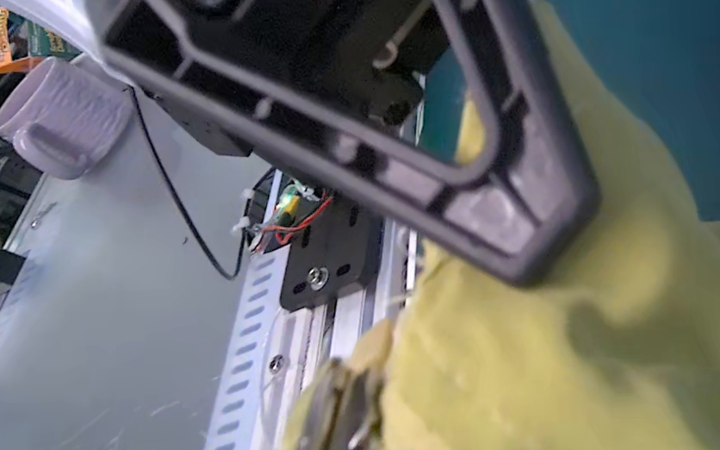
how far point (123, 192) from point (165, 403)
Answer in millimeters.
285 millimeters.
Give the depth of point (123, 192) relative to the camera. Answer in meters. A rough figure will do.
0.67 meters.
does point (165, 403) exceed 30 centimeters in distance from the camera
Yes.
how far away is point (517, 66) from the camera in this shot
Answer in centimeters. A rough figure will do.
7 centimeters.
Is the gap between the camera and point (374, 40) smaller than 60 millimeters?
No.
